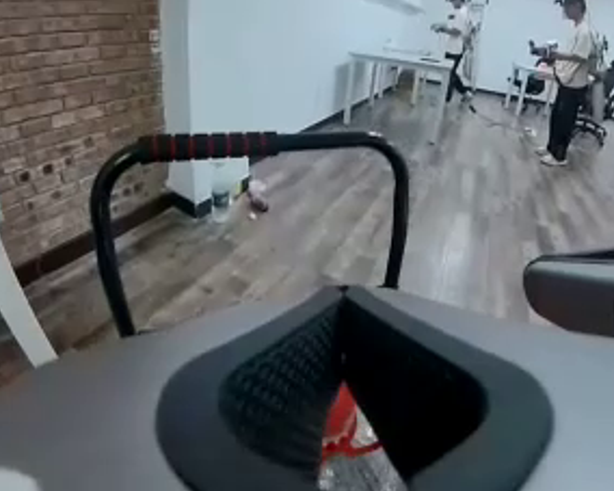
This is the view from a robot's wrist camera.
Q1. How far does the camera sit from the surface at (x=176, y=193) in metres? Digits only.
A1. 1.62

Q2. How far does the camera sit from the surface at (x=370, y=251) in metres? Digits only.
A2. 1.52

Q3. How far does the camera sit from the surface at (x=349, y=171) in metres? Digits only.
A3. 2.16

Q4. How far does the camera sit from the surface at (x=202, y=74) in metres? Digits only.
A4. 1.25

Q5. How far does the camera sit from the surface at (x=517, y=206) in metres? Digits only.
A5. 1.87

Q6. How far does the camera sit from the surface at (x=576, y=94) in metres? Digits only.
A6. 2.06

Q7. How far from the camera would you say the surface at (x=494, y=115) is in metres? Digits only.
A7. 3.69

